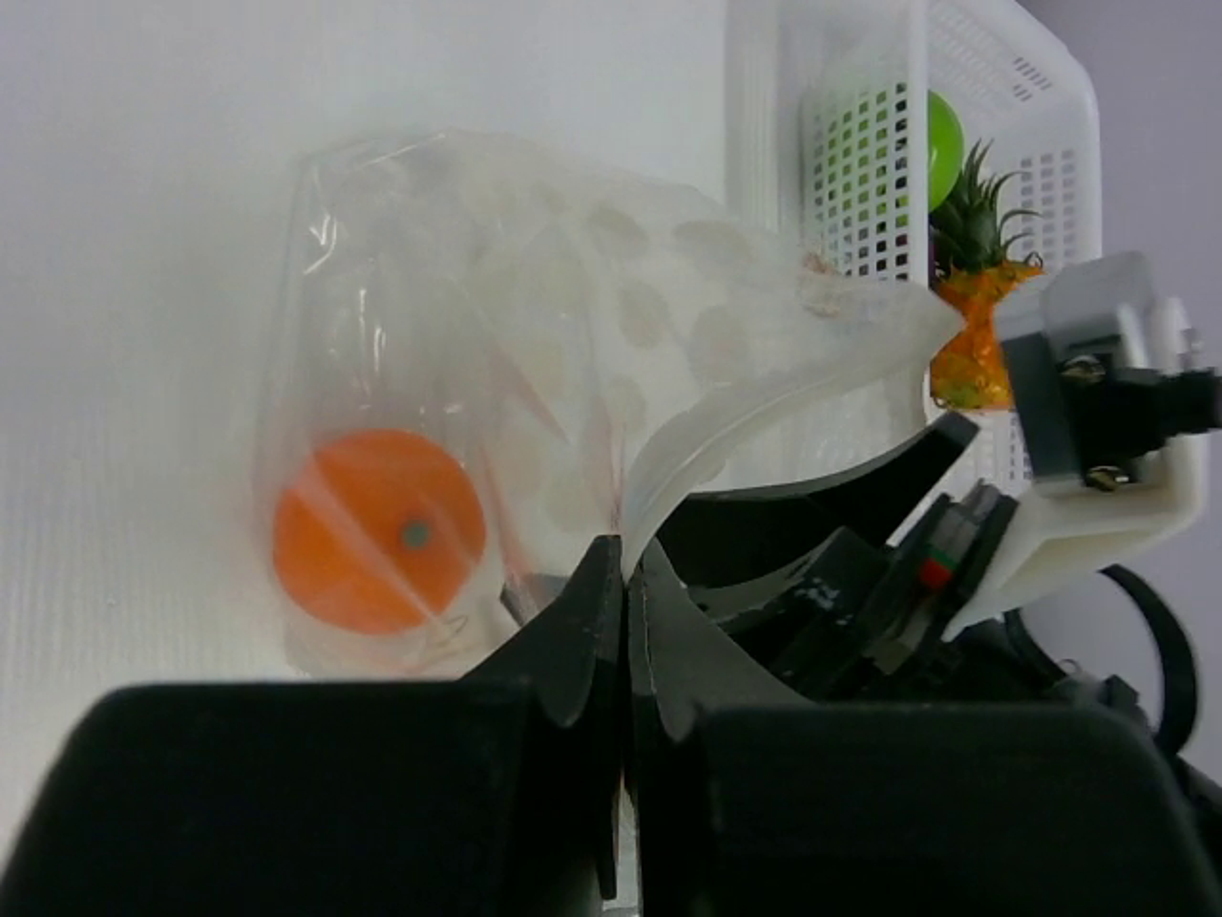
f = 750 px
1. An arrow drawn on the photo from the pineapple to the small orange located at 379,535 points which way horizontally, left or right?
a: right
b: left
b
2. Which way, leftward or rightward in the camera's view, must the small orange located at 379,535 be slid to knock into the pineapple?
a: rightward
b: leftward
a
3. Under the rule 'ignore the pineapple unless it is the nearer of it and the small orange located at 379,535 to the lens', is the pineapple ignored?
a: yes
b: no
a
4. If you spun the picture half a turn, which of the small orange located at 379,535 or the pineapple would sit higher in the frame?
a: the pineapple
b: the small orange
b
